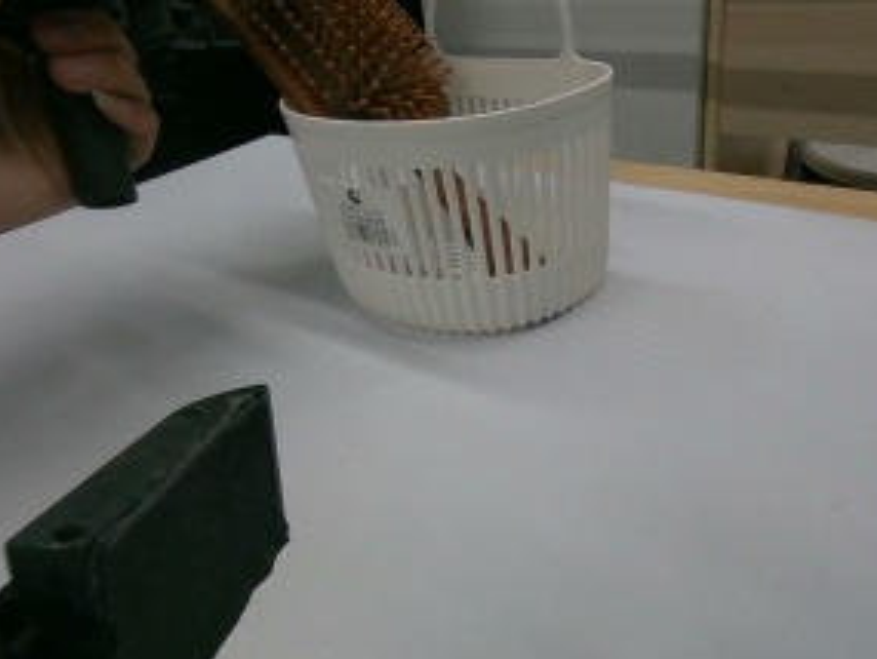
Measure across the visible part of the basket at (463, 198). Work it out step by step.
Actual size ~ 13.7 cm
Edge pixels: (329, 243), (606, 140)
Size in the image = sqrt((606 - 329)**2 + (243 - 140)**2) = 296 px
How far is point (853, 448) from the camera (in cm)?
23.3
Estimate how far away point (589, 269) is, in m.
0.321
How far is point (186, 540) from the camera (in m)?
0.070
